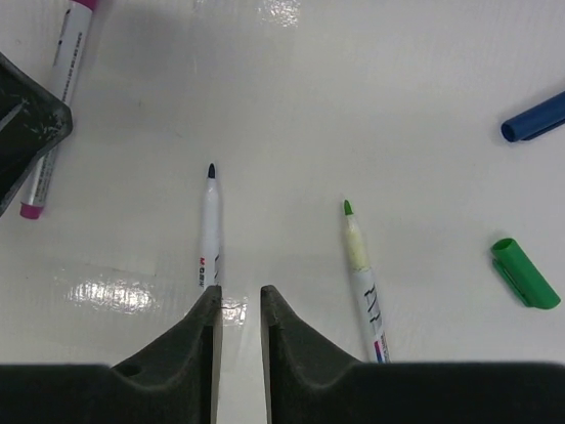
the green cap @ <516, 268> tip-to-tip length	42mm
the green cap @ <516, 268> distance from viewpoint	196mm
